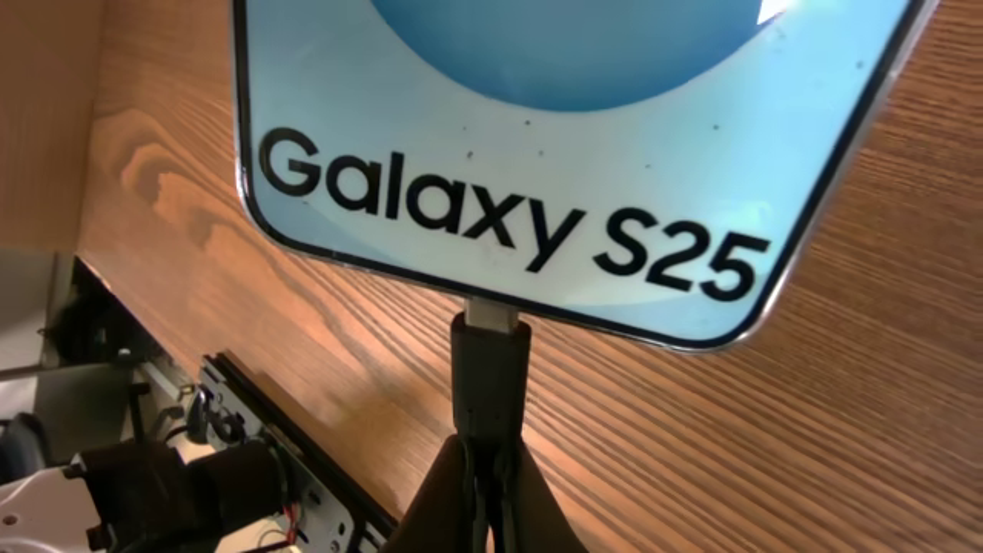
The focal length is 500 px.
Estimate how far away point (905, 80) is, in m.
0.205
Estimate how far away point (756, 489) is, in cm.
24.0
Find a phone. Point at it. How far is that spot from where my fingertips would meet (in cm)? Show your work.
Where the fingertips would meet: pixel (485, 458), depth ≈ 9.5 cm
Phone: pixel (564, 158), depth ≈ 5.6 cm
Forward = object depth − fingertip depth = 5.6 − 9.5 = -3.9 cm
Right of the fingertips ≈ 0.9 cm
Down from the fingertips ≈ -4.8 cm
Distance = √(forward² + right² + down²) = √((-3.9)² + 0.9² + (-4.8)²) = 6.2 cm
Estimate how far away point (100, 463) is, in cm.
30.9
